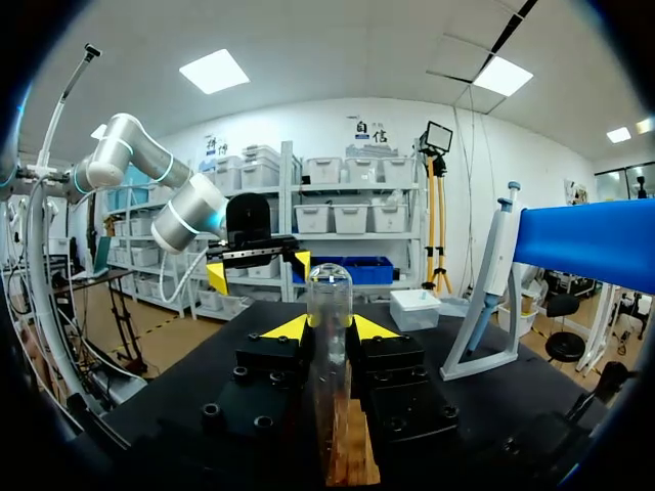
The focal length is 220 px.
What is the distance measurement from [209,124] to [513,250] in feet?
11.250

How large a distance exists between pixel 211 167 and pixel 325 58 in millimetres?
1927

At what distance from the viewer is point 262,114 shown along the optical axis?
2.358 metres

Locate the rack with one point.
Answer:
(348, 461)

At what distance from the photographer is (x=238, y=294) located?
7.098 feet

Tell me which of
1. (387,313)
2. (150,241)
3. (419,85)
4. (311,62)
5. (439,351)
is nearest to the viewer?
(439,351)

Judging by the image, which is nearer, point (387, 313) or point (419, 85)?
point (387, 313)

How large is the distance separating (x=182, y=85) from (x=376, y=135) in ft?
7.798

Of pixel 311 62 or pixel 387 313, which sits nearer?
pixel 387 313

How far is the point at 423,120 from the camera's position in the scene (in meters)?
2.189

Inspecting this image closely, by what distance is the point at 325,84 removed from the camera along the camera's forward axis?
6.530ft

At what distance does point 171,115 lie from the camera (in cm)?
202.7

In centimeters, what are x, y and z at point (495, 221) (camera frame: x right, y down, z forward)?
(23.8, -2.6, 24.8)

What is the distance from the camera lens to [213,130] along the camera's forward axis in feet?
7.950

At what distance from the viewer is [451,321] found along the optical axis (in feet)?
1.535

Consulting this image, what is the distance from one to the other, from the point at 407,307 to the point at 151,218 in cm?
328.9

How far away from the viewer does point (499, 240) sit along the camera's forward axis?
0.201 m

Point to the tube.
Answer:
(330, 339)

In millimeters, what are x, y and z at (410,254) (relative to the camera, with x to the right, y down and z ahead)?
(833, 159, 2174)
